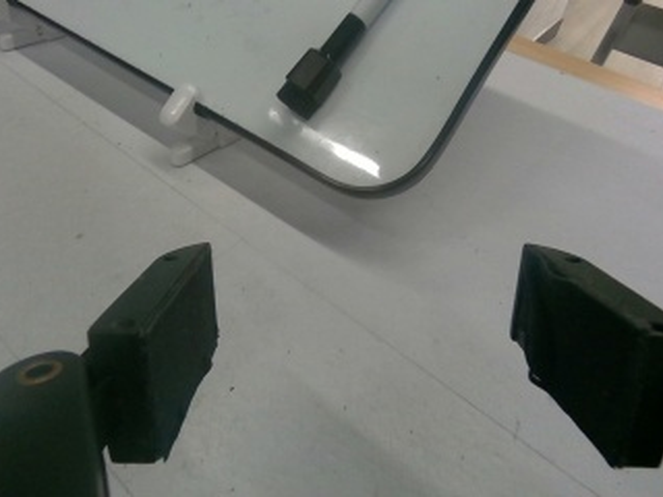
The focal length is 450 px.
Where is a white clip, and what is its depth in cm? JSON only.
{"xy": [204, 137], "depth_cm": 23.2}
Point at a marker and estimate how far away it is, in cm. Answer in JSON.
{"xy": [313, 75], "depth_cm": 18.3}
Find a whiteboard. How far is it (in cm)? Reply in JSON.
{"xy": [226, 46], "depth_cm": 21.5}
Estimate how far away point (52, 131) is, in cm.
24.1
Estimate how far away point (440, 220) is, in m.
0.224
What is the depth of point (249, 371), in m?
0.160
